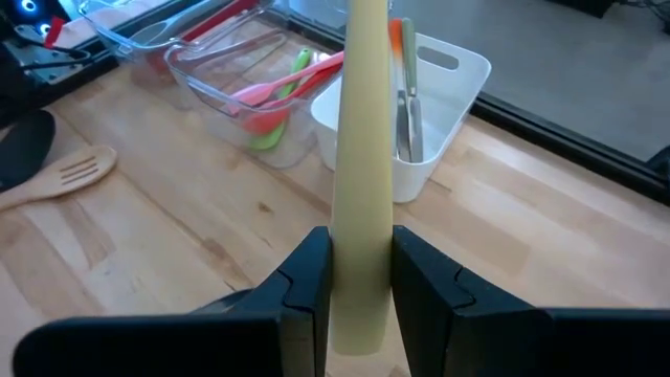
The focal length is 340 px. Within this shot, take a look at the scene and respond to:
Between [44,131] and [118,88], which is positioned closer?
[44,131]

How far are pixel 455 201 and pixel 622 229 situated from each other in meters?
0.173

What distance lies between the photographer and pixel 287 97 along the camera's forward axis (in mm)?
465

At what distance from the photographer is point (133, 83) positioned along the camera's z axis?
1.663 feet

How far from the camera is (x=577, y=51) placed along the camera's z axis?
1.974m

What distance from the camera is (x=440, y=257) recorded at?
3.27 inches

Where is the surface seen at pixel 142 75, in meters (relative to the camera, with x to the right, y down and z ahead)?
(-0.289, -0.167, 0.513)

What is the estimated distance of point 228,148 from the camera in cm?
42.9

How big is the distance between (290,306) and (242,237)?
0.311m

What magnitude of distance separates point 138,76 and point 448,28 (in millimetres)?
2087

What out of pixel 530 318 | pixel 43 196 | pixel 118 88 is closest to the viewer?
pixel 530 318

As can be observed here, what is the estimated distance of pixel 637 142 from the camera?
1.558 m

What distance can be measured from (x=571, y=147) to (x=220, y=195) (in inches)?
16.37

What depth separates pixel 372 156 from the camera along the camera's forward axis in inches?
4.10

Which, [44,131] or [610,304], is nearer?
[610,304]

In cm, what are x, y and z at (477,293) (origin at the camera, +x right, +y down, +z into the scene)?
(2.8, 2.1, 6.5)

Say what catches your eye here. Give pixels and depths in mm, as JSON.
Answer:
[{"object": "cream handle", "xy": [363, 224], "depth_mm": 99}]

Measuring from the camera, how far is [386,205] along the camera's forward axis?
0.101 metres
